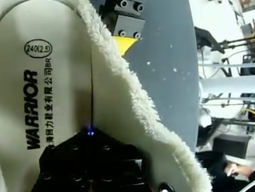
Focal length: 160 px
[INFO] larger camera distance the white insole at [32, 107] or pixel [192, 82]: Pixel [192, 82]
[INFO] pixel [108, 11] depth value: 8.7 centimeters
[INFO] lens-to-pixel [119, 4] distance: 8.1 centimeters
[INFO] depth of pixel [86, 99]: 10.5 centimeters
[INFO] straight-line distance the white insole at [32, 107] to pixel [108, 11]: 7.4 centimeters
